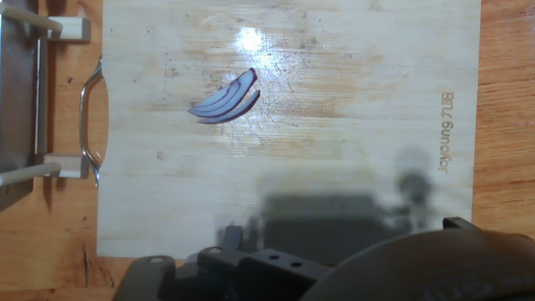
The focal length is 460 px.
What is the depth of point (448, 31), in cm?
41.1
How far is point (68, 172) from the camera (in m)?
0.410
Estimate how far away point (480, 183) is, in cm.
42.0
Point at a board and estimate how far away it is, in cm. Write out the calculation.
Position in the image: (340, 164)
Endpoints: (109, 119), (474, 131)
Apparent size = sqrt((474 - 109)^2 + (131 - 119)^2) = 365 px
Physical size: about 32.6 cm
Distance = focal length * physical size / apparent size = 460 * 32.6 / 365 = 41.1 cm
